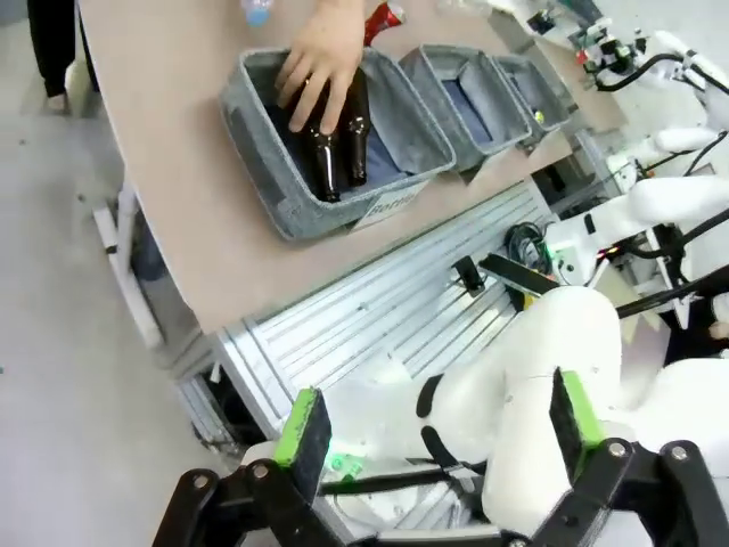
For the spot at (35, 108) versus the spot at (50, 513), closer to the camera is the spot at (50, 513).
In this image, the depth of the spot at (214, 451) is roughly 106.3 cm.
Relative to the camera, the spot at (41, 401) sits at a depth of 85.3 cm.
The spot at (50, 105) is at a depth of 107.7 cm.
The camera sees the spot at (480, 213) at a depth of 95.8 cm.
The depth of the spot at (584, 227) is 97.8 cm.
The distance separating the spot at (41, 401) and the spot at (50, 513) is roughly 32.3 cm.
